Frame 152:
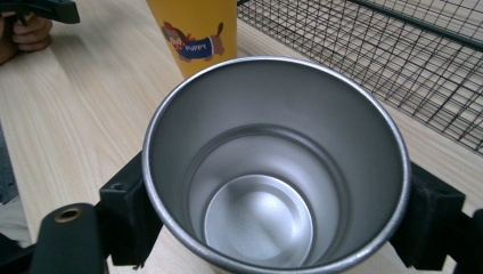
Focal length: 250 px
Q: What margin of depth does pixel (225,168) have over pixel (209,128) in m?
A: The distance from the camera to pixel (225,168) exceeds that to pixel (209,128) by 0.021 m.
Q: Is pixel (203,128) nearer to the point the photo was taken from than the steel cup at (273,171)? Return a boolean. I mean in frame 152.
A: True
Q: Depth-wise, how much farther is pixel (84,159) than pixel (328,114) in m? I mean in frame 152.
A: The extra depth of pixel (84,159) over pixel (328,114) is 0.132 m.
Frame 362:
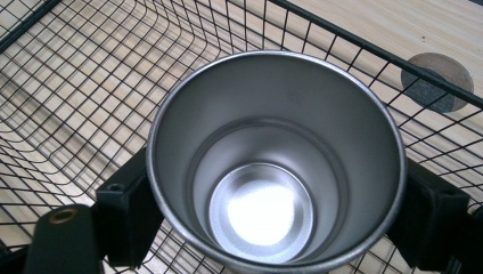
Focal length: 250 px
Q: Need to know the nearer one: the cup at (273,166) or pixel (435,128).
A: For the cup at (273,166) versus pixel (435,128), closer to the camera is the cup at (273,166).
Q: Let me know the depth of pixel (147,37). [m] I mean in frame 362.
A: The photo places pixel (147,37) at a depth of 0.203 m.
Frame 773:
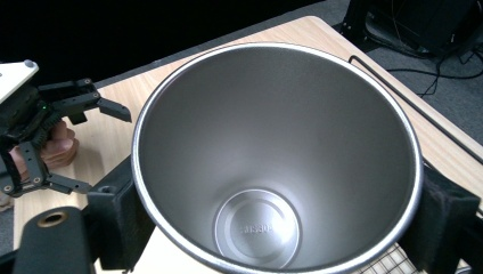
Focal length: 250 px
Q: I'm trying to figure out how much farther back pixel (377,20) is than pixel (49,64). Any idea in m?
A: From the camera, pixel (377,20) is more distant than pixel (49,64) by 0.573 m.
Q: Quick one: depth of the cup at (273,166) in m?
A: The cup at (273,166) sits 0.120 m from the camera.
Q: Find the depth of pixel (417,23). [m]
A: The range from the camera to pixel (417,23) is 1.328 m.
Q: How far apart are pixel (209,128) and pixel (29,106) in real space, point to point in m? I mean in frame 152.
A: The real-world distance between pixel (209,128) and pixel (29,106) is approximately 0.285 m.
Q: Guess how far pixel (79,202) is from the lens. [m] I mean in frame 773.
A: The distance from the camera to pixel (79,202) is 0.322 m.
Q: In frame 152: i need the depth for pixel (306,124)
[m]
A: From the lens, pixel (306,124) is about 0.102 m away.
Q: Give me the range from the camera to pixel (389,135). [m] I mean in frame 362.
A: The z-distance from the camera to pixel (389,135) is 0.073 m.
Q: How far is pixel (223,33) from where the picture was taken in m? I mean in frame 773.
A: Measured from the camera, pixel (223,33) is 1.285 m away.
